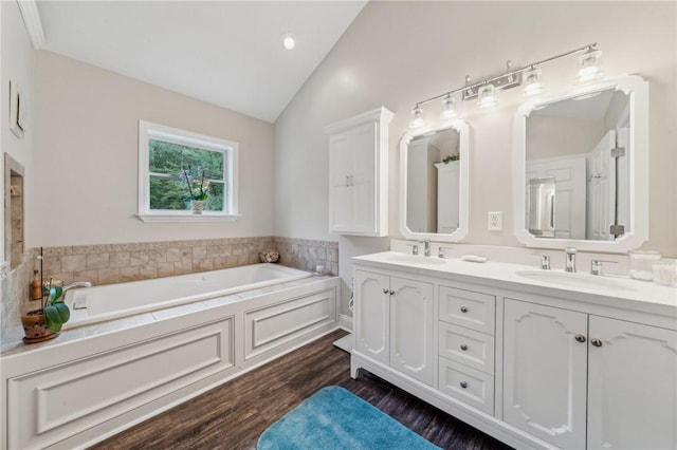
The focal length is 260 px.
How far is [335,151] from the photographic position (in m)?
2.59

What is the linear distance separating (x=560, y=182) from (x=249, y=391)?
2430 millimetres

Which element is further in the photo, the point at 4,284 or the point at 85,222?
the point at 85,222

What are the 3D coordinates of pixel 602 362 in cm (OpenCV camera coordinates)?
(106, 55, 106)

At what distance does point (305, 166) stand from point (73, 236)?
2238 mm

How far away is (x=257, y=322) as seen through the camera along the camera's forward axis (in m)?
2.14

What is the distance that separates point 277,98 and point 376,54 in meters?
1.36

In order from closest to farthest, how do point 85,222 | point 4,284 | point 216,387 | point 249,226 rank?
point 4,284 → point 216,387 → point 85,222 → point 249,226

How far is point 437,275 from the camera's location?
1.53 metres

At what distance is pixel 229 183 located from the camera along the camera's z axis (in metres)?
3.31

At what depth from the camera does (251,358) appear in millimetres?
2096

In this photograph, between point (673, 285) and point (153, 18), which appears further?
point (153, 18)

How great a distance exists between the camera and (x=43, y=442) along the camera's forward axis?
1.32 meters

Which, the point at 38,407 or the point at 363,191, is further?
the point at 363,191

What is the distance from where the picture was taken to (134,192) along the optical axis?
8.39 ft

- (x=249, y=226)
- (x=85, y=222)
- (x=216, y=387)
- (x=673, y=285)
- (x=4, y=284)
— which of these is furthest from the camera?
(x=249, y=226)

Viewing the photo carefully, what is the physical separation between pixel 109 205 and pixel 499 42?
11.2ft

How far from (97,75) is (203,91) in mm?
863

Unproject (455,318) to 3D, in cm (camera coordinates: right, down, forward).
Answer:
(65, 52, 147)

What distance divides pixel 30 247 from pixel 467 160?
3.29m

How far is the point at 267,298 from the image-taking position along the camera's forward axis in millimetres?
2203

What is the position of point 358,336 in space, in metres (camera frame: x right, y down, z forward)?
(0.15, 0.84, 1.99)

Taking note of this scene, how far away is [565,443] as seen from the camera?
1.14 m
